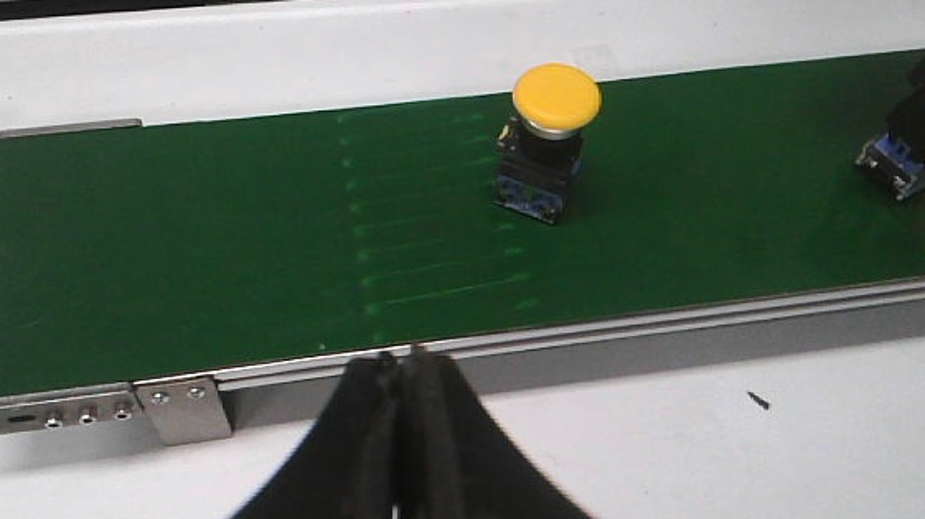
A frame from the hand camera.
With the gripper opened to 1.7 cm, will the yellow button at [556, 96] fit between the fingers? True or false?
false

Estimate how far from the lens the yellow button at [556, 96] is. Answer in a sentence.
The yellow button at [556, 96] has a depth from the camera of 355 mm.

